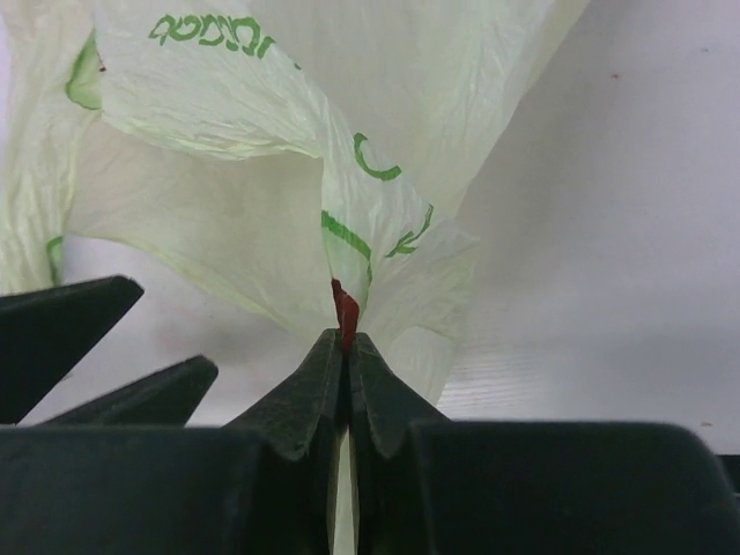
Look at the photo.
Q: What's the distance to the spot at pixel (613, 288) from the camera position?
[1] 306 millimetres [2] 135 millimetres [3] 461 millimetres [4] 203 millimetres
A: 1
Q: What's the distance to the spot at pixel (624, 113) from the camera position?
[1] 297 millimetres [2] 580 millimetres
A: 1
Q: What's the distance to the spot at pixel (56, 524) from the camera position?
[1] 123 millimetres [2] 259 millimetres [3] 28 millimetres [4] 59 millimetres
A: 3
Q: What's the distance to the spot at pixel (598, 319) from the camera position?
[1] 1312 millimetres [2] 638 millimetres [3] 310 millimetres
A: 3
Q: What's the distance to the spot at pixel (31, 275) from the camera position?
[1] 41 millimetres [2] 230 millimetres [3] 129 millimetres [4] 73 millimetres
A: 2
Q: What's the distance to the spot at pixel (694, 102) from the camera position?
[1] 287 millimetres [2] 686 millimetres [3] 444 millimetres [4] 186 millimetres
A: 1
